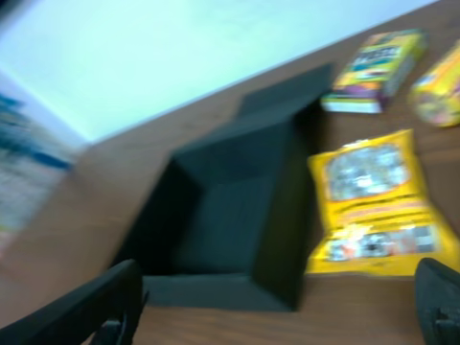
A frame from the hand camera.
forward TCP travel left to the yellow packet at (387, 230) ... 5.4 inches
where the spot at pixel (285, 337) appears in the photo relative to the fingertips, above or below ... below
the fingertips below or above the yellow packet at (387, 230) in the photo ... below
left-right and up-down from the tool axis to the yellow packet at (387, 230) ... right: 3.6 inches; down: 3.0 inches
